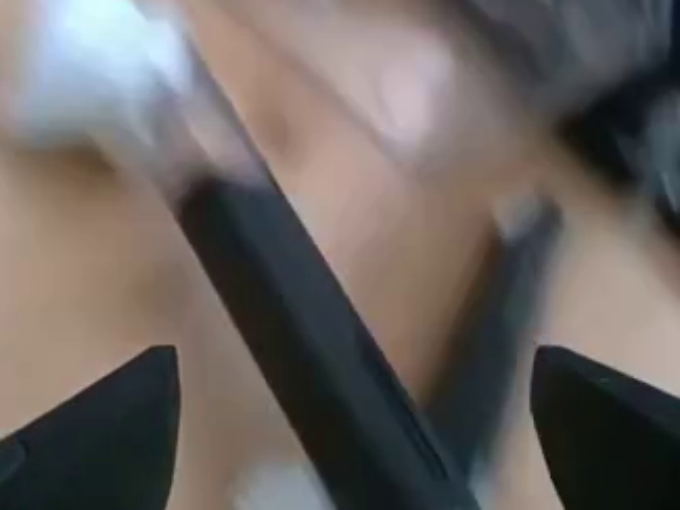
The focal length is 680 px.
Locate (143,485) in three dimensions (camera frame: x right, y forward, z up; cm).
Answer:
(-2.6, 8.8, -3.1)

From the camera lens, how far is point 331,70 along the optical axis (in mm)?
380

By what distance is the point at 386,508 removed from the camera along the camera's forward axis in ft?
0.557

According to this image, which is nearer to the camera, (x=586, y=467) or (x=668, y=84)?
(x=586, y=467)

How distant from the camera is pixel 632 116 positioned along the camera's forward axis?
427 millimetres

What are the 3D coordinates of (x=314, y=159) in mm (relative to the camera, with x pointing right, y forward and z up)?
(-13, 328, 46)

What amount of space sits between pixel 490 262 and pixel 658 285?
0.596ft

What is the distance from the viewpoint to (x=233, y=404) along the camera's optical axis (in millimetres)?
228

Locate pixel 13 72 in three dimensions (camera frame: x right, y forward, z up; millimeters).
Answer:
(-122, 244, 68)

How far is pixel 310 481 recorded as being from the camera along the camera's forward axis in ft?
0.603

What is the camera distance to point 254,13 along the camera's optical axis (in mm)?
364

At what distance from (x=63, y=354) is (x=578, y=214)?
13.25 inches

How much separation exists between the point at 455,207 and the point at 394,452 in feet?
0.740

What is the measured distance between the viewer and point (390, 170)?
36.5 cm

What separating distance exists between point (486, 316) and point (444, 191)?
0.375ft

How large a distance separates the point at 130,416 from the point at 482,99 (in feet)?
1.330

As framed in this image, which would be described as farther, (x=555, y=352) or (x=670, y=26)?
(x=670, y=26)

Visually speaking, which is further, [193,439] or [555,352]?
[193,439]

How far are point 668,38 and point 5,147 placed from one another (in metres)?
0.353

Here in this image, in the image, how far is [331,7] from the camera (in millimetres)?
417

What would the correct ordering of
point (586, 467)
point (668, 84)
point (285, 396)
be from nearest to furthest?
1. point (586, 467)
2. point (285, 396)
3. point (668, 84)

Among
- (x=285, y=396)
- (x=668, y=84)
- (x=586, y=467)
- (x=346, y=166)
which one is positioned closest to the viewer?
(x=586, y=467)

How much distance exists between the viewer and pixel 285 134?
0.324 metres
